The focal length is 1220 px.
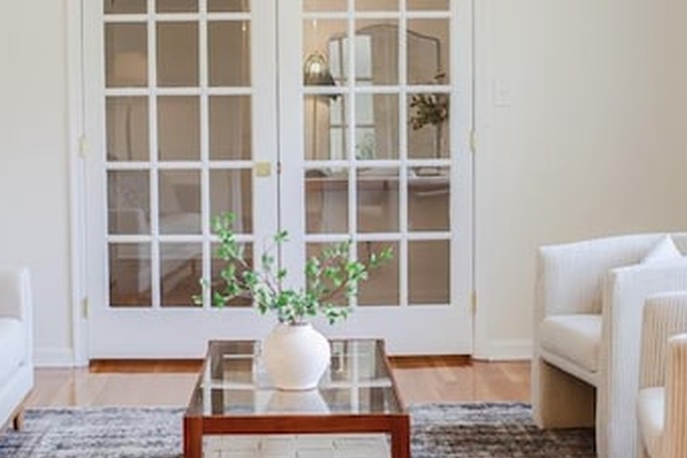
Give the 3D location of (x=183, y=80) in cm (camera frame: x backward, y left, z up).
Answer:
(-573, 75, 70)

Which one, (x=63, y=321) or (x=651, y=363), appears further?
(x=63, y=321)

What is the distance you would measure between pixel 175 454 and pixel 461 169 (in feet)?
7.20

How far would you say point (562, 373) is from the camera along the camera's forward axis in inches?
181

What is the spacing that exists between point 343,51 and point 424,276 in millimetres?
1137

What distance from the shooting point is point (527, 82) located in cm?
580

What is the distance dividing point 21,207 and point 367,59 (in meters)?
1.78

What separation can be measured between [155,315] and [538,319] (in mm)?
2006

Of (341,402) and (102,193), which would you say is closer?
(341,402)

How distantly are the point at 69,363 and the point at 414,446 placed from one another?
2.10m

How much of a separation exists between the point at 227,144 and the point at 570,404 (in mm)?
2094

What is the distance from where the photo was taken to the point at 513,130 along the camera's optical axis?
5.81 m

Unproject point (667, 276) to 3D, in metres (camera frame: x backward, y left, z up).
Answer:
(-4.05, -1.06, -0.15)

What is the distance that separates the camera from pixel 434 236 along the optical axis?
5851 mm

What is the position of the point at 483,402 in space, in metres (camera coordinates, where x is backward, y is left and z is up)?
(-5.03, -0.57, -0.70)

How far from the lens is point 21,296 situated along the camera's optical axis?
15.1 feet

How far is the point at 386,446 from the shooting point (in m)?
4.35

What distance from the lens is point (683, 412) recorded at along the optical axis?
115 inches

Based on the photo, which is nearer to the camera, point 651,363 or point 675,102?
point 651,363

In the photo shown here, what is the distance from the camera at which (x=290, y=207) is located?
581 cm

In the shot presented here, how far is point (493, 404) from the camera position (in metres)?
4.99
